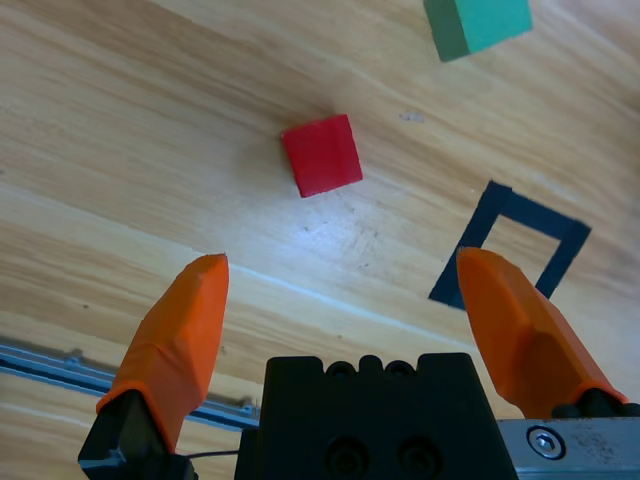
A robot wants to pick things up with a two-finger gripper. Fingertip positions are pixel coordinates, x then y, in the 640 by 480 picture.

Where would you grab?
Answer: [[272, 166], [362, 139]]

